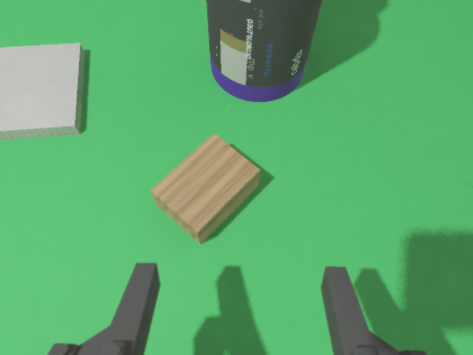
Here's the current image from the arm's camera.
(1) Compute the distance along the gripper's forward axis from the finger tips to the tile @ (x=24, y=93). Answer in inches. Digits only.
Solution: 5.3
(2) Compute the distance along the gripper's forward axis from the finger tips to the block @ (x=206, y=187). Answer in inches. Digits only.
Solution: 2.7
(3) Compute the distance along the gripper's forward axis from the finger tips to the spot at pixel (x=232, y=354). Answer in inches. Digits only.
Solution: 0.3
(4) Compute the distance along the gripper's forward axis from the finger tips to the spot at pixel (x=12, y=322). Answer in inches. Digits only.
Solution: 0.7
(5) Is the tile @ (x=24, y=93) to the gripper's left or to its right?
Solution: left
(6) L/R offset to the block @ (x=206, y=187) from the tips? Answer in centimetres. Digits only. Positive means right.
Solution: -1.9
